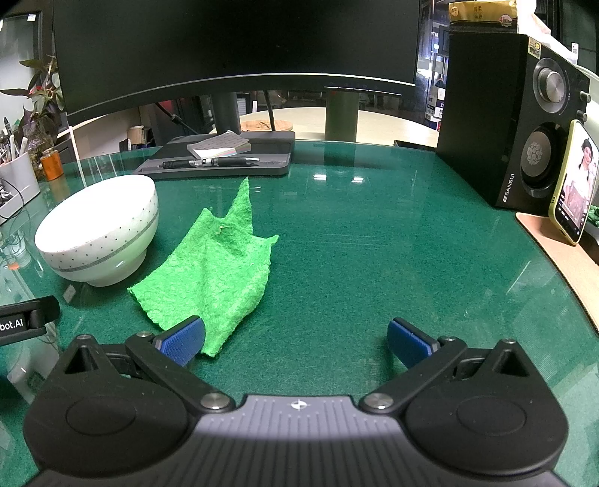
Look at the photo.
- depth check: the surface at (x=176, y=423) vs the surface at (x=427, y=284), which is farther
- The surface at (x=427, y=284)
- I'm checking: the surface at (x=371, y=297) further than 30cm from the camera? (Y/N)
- N
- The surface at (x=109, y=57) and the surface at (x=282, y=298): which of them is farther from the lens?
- The surface at (x=109, y=57)
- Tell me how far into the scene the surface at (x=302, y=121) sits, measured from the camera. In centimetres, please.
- Approximately 76.6cm
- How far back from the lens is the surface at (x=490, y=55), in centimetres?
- Approximately 21.4cm
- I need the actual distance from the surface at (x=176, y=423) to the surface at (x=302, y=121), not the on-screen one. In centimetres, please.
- Approximately 83.9cm
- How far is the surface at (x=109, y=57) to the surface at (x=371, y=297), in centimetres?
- Approximately 43.6cm
